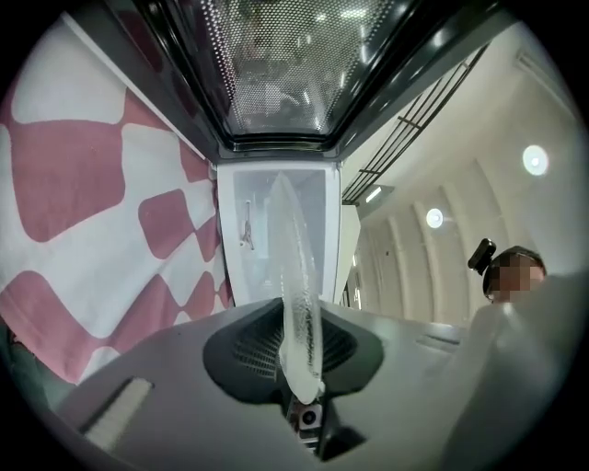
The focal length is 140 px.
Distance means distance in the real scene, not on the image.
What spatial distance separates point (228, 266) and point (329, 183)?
0.862 ft

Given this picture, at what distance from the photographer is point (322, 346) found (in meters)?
0.08

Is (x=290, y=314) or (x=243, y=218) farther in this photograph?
(x=243, y=218)

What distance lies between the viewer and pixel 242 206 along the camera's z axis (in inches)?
10.33

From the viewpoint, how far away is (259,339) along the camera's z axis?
0.250 ft

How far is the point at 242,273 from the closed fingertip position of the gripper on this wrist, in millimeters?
202

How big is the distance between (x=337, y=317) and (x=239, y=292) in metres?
0.26

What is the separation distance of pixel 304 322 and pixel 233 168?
257mm

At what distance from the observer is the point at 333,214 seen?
269 mm

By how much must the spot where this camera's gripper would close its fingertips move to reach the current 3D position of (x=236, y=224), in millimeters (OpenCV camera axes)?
(-113, -73, 148)

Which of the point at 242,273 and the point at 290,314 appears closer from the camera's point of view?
the point at 290,314

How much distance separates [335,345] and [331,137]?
242 millimetres

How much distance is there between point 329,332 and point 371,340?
2.9 centimetres

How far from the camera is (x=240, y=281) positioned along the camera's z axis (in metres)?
0.28

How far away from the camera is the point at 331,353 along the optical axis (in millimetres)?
70

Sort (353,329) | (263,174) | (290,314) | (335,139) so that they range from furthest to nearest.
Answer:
(263,174) → (335,139) → (290,314) → (353,329)

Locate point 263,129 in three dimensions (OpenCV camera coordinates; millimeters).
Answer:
(-39, -149, 168)

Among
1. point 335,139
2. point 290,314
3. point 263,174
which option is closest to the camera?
point 290,314

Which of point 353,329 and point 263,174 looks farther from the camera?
point 263,174

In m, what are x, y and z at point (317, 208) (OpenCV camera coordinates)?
(0.055, -0.053, 0.281)

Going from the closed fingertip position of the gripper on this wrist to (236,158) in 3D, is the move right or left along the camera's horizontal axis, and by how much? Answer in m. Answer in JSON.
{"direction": "left", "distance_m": 0.098}

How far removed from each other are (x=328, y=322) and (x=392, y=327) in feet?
0.12

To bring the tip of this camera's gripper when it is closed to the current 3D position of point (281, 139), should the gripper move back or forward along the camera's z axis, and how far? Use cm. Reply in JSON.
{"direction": "forward", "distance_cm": 7.5}

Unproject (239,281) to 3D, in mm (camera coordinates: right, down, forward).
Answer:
(-110, 102, 278)

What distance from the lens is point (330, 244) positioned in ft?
0.92

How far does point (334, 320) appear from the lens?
7.5 cm

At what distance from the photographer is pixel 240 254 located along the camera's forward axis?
0.893ft
